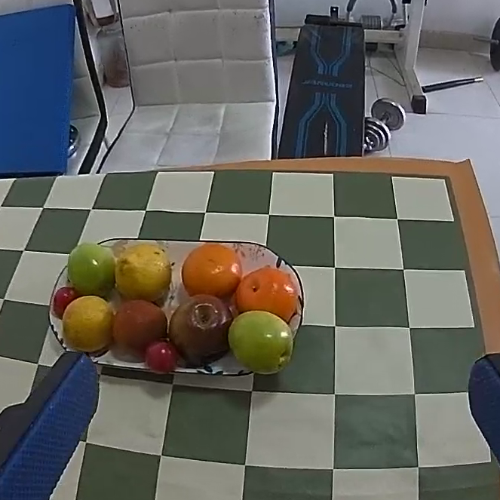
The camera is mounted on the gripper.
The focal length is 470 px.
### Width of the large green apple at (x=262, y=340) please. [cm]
Best guess: 5.7 centimetres.

